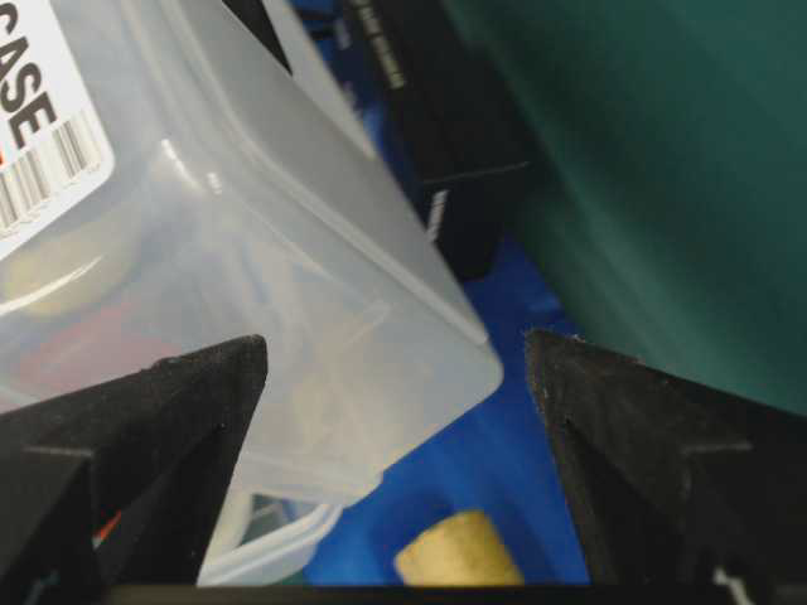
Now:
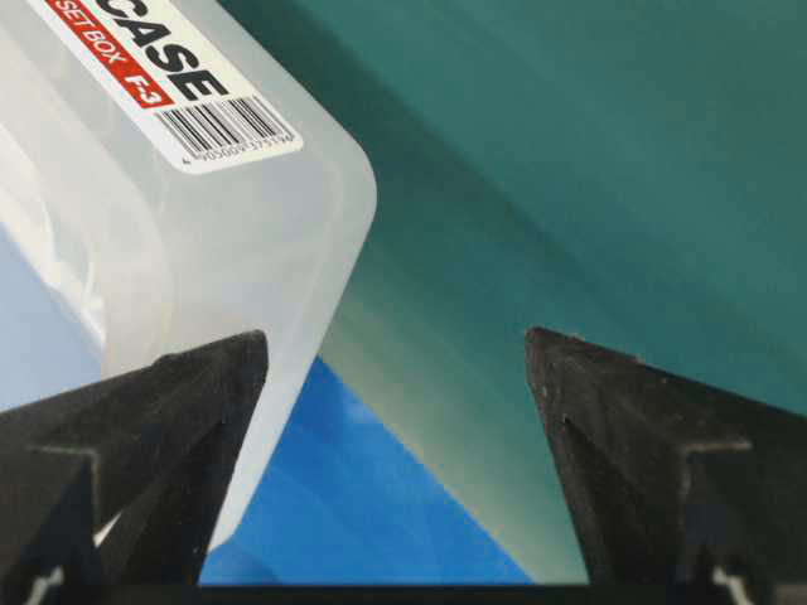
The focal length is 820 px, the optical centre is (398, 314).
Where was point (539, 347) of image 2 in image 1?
on the gripper
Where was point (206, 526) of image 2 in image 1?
on the gripper
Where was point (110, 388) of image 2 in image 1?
on the gripper
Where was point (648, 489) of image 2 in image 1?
on the gripper
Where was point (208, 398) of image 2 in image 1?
on the gripper
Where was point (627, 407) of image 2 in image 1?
on the gripper
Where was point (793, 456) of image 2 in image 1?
on the gripper
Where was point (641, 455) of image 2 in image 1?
on the gripper
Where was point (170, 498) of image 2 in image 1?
on the gripper
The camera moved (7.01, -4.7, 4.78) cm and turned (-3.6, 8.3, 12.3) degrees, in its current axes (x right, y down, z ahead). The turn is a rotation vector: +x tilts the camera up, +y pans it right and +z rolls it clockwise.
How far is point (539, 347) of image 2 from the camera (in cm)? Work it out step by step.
Match in image 1: it moves with the camera, so can't triangulate
Estimated depth ≈ 14.5 cm
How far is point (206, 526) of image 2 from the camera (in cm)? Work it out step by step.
Match in image 1: it moves with the camera, so can't triangulate
Estimated depth ≈ 12.7 cm
